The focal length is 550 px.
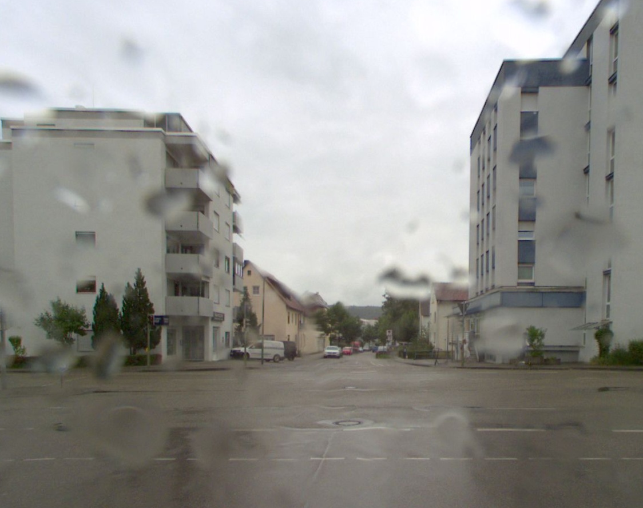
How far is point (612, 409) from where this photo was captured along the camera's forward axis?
14.2 m

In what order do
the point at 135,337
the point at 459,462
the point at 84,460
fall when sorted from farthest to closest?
the point at 135,337, the point at 84,460, the point at 459,462

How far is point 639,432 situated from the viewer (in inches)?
423

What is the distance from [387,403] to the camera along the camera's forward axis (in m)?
16.2

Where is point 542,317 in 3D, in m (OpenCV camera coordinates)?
(14.76, 4.19, 36.02)

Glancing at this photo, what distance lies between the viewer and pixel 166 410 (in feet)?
50.6

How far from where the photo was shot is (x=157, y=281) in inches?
1436

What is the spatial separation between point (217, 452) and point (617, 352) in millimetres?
26328

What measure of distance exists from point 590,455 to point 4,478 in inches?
351

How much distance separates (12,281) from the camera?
3944 cm

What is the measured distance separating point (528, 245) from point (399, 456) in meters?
31.0

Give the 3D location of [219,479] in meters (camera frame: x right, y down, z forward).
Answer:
(-1.39, 3.04, 7.28)

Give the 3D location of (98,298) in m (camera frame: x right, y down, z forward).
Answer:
(-13.09, 2.75, 33.66)

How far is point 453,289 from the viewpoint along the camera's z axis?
246 ft

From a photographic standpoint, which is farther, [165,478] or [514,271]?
[514,271]

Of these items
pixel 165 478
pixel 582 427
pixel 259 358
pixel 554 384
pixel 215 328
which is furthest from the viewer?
pixel 259 358

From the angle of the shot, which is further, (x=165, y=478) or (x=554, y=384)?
(x=554, y=384)

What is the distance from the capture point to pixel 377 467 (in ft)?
25.7

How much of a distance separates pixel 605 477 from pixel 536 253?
31849 millimetres

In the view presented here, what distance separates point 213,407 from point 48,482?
28.2 feet

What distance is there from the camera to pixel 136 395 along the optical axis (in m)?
19.3

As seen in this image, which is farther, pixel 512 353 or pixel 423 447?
pixel 512 353

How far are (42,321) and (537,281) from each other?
31094mm
